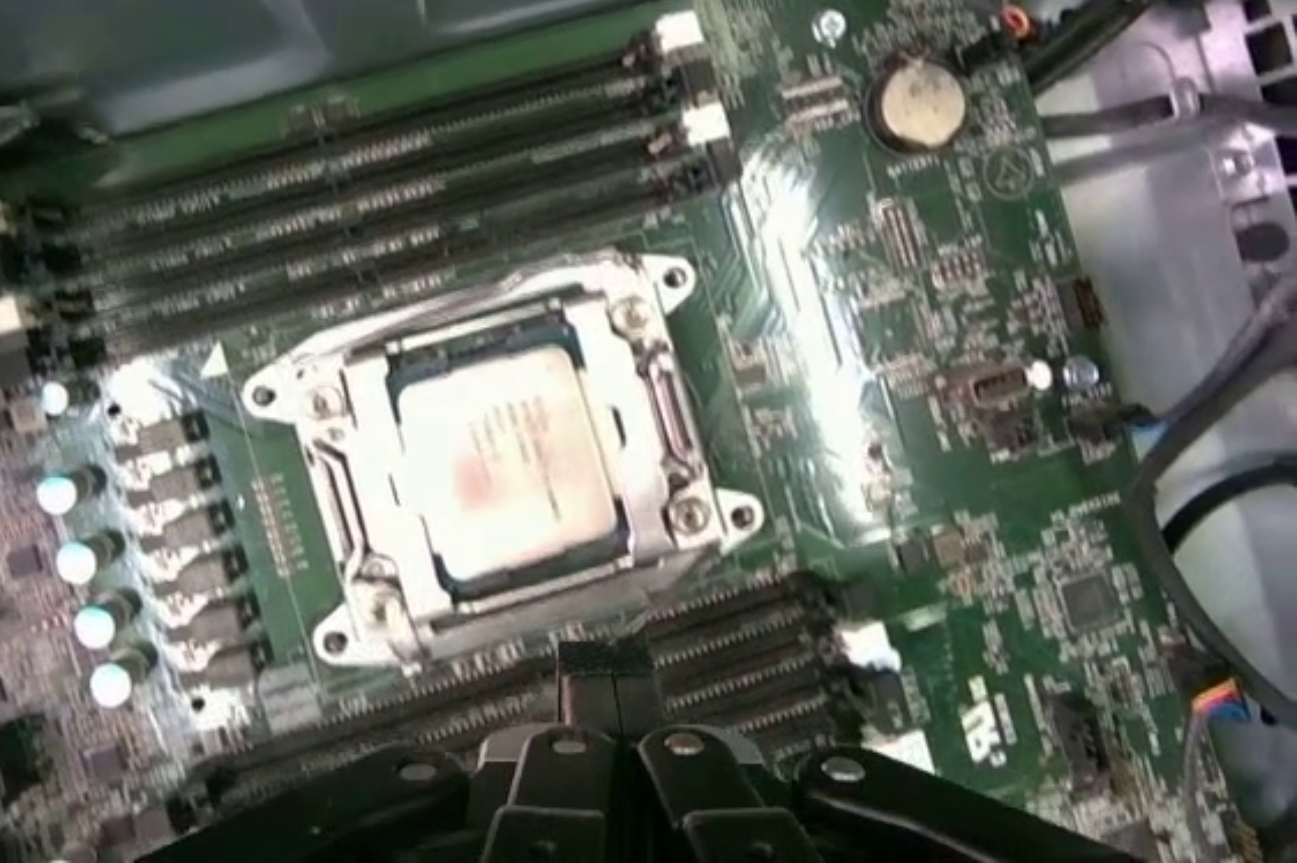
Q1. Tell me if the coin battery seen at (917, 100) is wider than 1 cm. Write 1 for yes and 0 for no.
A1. 1

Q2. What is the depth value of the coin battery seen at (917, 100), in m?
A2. 0.208

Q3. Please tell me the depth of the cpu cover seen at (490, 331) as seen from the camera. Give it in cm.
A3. 19.9

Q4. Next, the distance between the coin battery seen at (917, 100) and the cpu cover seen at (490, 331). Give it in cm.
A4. 11.0

